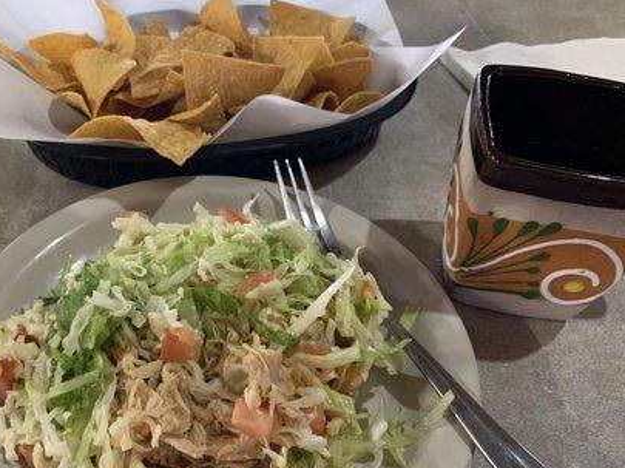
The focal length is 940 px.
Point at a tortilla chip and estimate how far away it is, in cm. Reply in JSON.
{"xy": [150, 133], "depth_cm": 45.8}
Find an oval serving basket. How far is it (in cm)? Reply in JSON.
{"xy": [216, 153], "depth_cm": 47.7}
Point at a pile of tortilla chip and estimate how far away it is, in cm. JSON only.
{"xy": [195, 70], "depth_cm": 48.0}
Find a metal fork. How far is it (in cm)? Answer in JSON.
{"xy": [431, 368], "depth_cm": 39.1}
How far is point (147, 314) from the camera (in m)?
0.392
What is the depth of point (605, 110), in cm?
41.3
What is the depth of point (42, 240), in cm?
44.3
